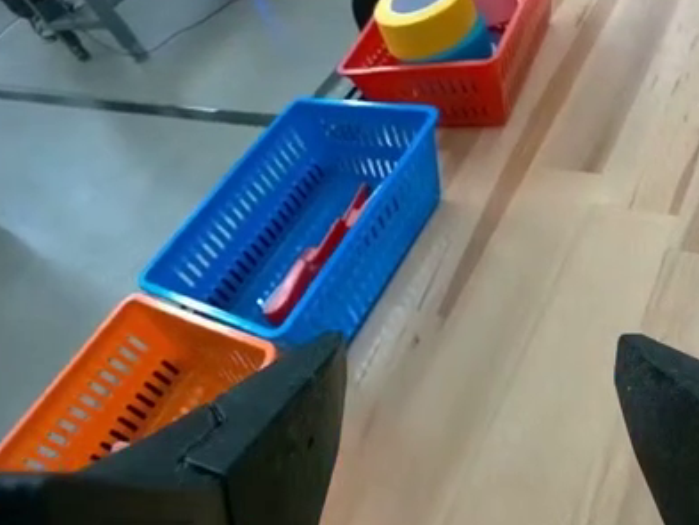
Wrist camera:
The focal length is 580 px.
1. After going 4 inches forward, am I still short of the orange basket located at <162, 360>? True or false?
True.
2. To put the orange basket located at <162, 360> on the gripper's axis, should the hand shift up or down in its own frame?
Down.
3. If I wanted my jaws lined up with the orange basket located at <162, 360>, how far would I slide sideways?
6.2 inches left.
